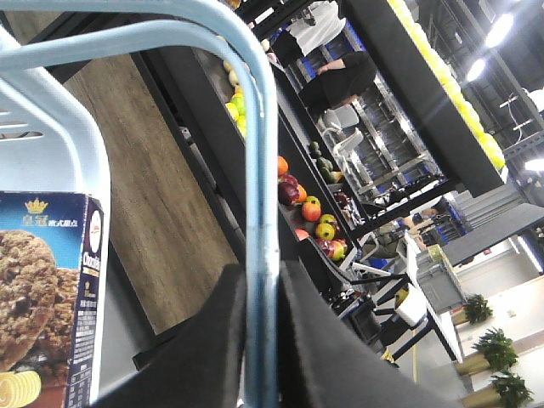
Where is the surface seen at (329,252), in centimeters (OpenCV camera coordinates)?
(23.0, 23.0, 143.2)

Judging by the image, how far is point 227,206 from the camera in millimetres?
1320

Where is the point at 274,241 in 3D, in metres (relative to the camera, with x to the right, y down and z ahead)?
(0.003, 0.015, 0.113)

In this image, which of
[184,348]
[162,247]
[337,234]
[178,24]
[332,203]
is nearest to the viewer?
[184,348]

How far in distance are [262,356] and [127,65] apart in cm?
145.8

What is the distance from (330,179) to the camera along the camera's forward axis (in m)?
2.321

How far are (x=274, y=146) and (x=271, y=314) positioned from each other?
0.045 metres

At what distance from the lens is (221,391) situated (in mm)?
62

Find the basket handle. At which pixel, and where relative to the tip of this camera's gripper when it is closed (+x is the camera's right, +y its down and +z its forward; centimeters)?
(257, 195), offset (-0.1, -2.8, -1.0)

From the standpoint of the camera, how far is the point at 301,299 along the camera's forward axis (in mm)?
94

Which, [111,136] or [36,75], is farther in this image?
[111,136]

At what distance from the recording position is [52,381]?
0.212m

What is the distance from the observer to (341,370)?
6.8 cm

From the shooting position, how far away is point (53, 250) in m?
0.231

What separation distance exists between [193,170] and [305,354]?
1.285 metres

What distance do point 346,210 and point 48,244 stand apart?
199.2 centimetres

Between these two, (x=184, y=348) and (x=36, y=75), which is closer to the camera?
(x=184, y=348)

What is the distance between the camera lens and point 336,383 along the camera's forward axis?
0.063 metres
